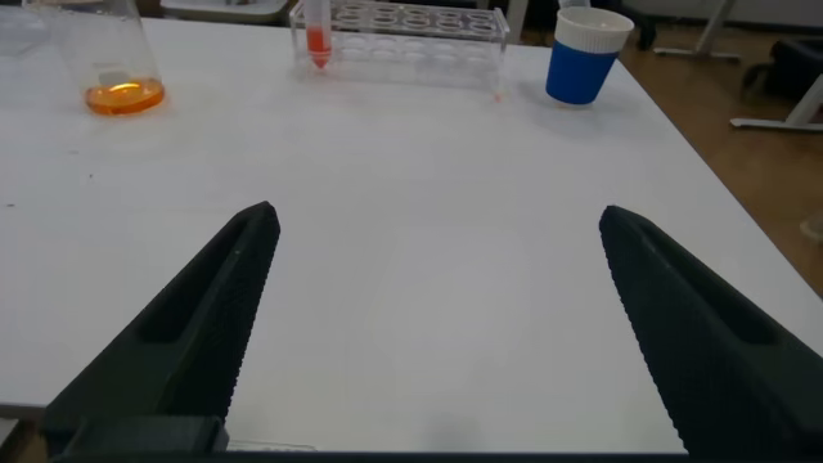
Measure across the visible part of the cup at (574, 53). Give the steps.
Real span ≈ 6.6 cm
Opposite edges: (552, 50), (614, 61)
Apparent span = sqrt((614 - 552)^2 + (61 - 50)^2) = 63 px
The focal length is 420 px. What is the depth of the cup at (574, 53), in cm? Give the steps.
Depth = focal length * real span / apparent span = 420 * 6.6 / 63 = 44.0 cm
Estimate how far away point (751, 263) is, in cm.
32.3
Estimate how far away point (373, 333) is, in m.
0.259
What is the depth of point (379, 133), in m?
0.426
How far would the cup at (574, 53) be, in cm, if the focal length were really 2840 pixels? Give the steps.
Depth = focal length * real span / apparent span = 2840 * 6.6 / 63 = 297.5 cm
